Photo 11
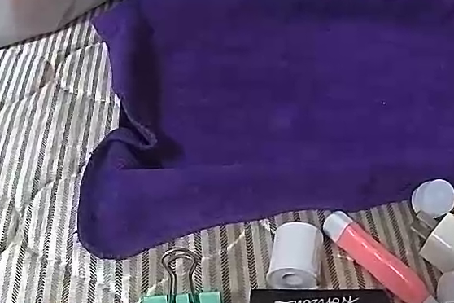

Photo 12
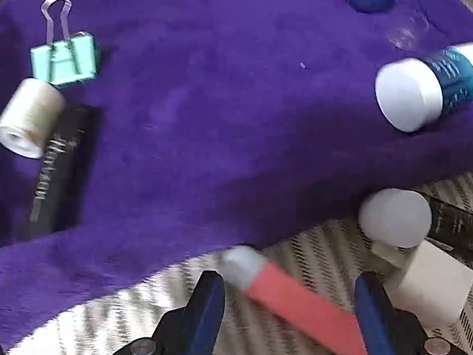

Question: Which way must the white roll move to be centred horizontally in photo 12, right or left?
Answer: Right.

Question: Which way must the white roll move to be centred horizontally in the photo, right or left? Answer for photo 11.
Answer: Left.

